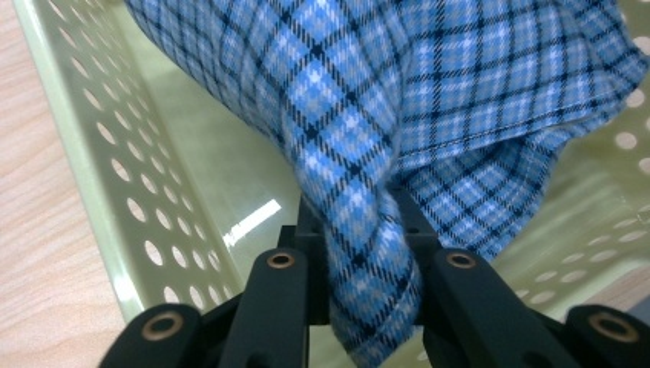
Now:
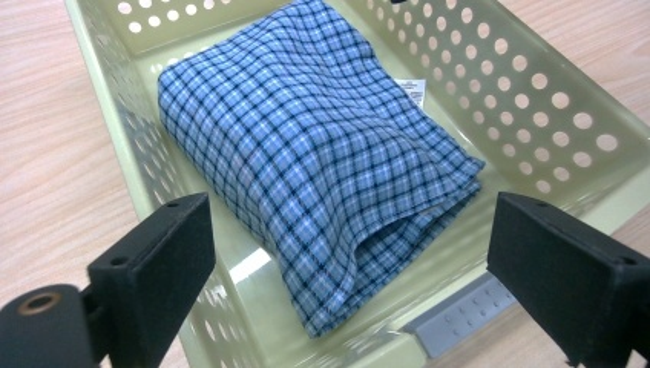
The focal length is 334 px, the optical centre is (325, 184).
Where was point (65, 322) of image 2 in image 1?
on the gripper
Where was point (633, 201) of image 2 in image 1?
out of view
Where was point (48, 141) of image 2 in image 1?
[17, 116]
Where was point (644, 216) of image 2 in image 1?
out of view
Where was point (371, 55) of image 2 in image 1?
out of view
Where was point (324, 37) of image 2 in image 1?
out of view
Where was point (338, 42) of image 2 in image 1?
out of view
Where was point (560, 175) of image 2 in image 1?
out of view
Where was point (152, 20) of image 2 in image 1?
out of view
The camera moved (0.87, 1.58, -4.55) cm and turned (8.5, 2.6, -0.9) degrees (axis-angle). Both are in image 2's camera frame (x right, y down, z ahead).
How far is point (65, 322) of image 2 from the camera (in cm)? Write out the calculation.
In image 1: it moves with the camera, so can't triangulate
Estimated depth ≈ 5.2 cm
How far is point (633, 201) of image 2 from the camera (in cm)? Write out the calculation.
In image 1: out of view, so can't triangulate
Estimated depth ≈ 13.3 cm
